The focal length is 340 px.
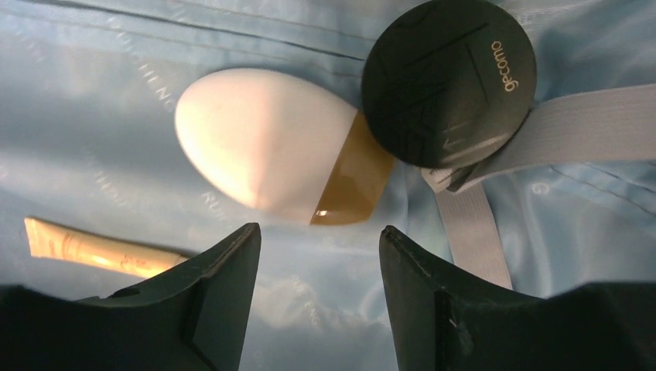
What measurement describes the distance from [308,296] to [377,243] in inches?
3.04

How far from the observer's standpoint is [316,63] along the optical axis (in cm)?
14.6

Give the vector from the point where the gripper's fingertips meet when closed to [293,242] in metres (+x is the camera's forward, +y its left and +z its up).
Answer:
(0.039, 0.014, -0.012)

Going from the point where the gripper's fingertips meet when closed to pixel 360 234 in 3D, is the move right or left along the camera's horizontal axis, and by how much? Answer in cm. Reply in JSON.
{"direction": "right", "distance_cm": 2.2}

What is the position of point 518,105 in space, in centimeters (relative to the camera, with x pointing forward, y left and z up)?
(11.7, -6.9, 3.0)

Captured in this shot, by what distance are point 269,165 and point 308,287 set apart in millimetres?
108

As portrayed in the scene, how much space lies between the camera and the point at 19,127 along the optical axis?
0.166 meters

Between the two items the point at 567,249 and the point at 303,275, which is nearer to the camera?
the point at 567,249

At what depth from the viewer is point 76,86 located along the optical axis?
0.160m

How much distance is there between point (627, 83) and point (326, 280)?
0.169 m

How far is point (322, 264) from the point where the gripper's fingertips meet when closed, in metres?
0.058

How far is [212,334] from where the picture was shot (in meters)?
0.087

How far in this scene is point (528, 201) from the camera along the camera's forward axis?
0.449ft

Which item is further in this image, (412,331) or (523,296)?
(412,331)

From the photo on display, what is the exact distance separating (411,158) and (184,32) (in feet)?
0.367

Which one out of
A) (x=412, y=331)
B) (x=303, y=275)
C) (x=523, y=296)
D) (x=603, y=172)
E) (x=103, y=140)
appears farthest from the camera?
(x=303, y=275)

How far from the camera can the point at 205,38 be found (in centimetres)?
14.6

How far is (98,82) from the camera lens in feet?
0.521

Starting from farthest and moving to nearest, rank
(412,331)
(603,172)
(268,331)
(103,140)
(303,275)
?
(268,331), (303,275), (103,140), (603,172), (412,331)

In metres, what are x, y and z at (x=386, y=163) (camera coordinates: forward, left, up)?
(0.144, -0.027, 0.011)

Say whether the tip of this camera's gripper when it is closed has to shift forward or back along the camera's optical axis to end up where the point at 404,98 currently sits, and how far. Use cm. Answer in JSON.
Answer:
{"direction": "back", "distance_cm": 2.4}

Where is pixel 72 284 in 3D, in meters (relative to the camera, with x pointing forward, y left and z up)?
(0.232, 0.177, -0.067)

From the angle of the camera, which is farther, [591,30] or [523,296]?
[591,30]

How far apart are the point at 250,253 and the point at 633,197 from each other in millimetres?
138

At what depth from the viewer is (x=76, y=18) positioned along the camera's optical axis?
5.68 inches

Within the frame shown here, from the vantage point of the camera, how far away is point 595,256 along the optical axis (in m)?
0.128

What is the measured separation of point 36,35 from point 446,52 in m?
0.177
